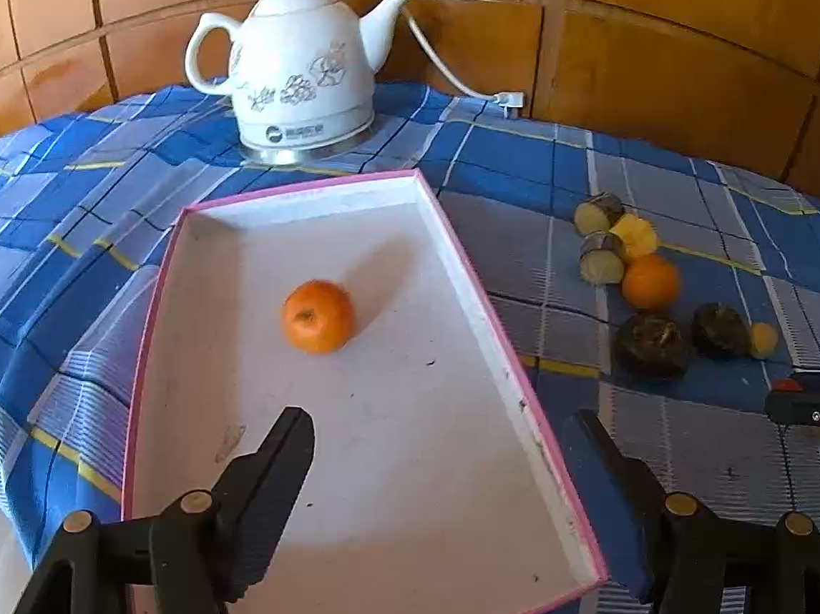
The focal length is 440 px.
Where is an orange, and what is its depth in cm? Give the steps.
Position in the image: (318, 319)
Edge pixels: (310, 281), (324, 352)
Size in pixels = √((324 - 310)² + (352 - 281)²) = 72 px
Actual size ≈ 3.9 cm
Depth = focal length × actual size / size in pixels = 440 × 3.9 / 72 = 23.8 cm
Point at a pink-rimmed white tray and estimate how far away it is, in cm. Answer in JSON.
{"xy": [438, 525], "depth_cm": 17.4}
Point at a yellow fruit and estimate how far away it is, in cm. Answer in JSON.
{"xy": [632, 229], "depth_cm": 30.9}
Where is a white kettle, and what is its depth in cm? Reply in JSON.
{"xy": [306, 61], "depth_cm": 34.3}
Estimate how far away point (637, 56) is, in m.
0.44
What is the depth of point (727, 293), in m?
0.30
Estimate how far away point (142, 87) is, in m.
0.60
